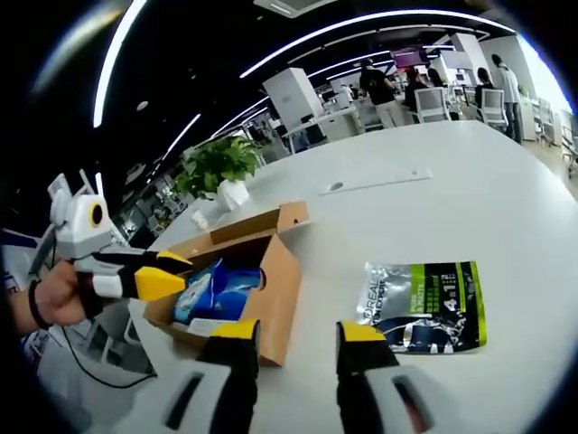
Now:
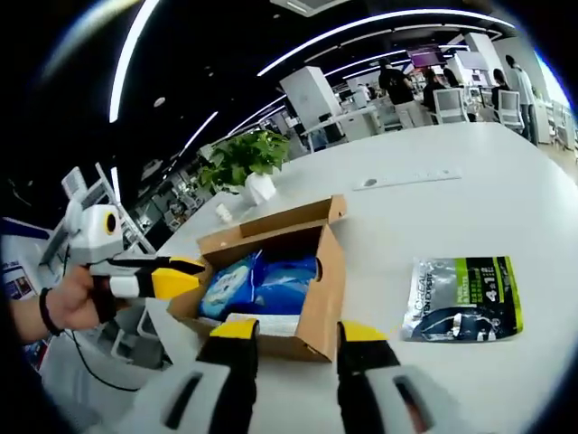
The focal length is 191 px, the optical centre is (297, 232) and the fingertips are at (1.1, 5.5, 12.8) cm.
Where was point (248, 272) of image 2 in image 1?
[209, 280]
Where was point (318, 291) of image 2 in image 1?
[260, 300]
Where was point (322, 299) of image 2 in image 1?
[266, 307]
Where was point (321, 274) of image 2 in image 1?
[264, 283]
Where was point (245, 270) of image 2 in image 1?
[208, 278]
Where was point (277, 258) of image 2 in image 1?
[236, 266]
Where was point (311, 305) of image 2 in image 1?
[250, 312]
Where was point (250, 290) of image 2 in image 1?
[210, 297]
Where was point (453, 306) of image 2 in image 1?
[405, 316]
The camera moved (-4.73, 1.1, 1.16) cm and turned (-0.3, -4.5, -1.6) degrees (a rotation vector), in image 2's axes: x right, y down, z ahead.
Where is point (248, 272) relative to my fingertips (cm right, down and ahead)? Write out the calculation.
Same point in image 1: (209, 280)
Lens distortion: too large to triangulate
Estimated depth ~ 28.8 cm
Right of the camera ~ -7.7 cm
Down from the camera ~ 6.3 cm
From the fingertips = (right, down, depth) - fingertips = (-7.7, 6.3, 28.8) - (1.1, 5.5, 12.8) = (-8.8, 0.8, 16.0) cm
Between the fingers? no
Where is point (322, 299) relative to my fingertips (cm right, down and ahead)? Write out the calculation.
Same point in image 1: (266, 307)
Lens distortion: too large to triangulate
Estimated depth ~ 18.5 cm
Right of the camera ~ 2.6 cm
Down from the camera ~ 6.9 cm
From the fingertips = (right, down, depth) - fingertips = (2.6, 6.9, 18.5) - (1.1, 5.5, 12.8) = (1.5, 1.4, 5.7) cm
Between the fingers? no
